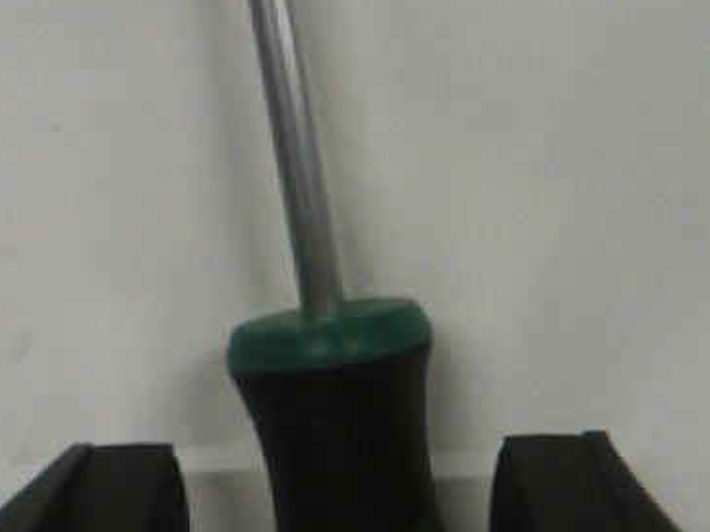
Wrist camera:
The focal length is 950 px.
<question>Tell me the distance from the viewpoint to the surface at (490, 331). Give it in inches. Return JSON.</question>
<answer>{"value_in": 5.6}</answer>
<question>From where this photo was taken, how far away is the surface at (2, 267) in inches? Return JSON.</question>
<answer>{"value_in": 5.6}</answer>
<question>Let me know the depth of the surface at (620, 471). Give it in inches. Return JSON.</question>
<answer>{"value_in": 4.2}</answer>
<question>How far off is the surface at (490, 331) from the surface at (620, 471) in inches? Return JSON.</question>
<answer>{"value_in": 1.6}</answer>
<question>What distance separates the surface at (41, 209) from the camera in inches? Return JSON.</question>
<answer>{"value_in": 5.5}</answer>
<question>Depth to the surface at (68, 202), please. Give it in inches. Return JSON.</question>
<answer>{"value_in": 5.5}</answer>
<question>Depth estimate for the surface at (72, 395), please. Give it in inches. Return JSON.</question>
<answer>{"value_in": 5.6}</answer>
